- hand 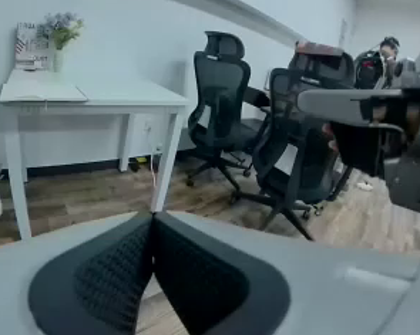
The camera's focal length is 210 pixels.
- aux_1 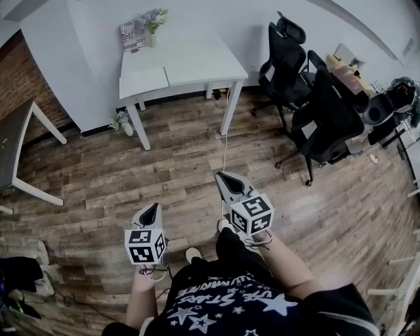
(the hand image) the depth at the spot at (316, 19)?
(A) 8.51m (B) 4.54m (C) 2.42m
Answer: C
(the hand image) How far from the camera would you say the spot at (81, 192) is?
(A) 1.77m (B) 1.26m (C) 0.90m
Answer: B
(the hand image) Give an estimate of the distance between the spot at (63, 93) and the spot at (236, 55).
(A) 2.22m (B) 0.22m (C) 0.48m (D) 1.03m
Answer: D
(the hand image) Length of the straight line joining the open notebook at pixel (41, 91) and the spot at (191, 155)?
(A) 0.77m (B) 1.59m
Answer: B
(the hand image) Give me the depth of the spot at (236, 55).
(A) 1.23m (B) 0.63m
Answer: A
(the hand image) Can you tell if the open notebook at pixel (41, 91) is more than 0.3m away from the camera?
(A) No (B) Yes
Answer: B
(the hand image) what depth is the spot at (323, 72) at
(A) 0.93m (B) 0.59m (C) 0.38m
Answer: A
